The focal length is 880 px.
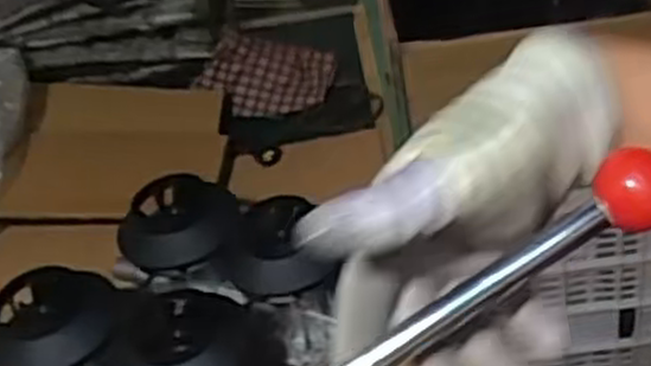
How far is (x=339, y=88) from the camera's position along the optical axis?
1.174m

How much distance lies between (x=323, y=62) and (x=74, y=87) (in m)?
0.305

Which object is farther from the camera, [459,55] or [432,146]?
[459,55]

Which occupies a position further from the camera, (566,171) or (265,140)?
(265,140)

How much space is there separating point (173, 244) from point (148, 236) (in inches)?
0.98

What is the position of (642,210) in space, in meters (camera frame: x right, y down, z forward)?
(0.125, 0.011, 0.338)

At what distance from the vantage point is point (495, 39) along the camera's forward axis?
3.166 ft

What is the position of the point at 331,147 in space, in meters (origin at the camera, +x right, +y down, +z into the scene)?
(0.010, -0.045, 1.116)

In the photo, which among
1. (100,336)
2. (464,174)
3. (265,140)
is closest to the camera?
(464,174)

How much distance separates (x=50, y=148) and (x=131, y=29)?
20.4 centimetres

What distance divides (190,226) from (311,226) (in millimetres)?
518

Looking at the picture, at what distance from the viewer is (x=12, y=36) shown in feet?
3.903

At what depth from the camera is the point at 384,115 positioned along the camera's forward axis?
1.137 m

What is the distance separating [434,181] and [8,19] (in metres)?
0.955

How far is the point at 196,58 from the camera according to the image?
1.228m

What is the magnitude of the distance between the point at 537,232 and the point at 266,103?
0.830 metres

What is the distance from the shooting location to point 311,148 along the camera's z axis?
111.7 centimetres

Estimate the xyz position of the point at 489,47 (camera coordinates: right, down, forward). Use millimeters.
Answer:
(181, -150, 963)

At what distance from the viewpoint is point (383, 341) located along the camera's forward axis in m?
0.352

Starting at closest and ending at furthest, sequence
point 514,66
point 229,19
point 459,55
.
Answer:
point 514,66 → point 459,55 → point 229,19

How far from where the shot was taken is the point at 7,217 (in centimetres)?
104.0

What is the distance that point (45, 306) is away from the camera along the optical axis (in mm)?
798

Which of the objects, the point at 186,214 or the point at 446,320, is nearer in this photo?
the point at 446,320
